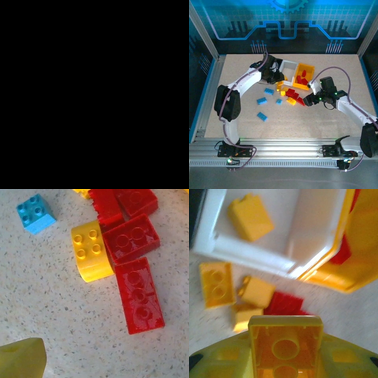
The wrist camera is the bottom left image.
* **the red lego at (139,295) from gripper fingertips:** 0.10 metres
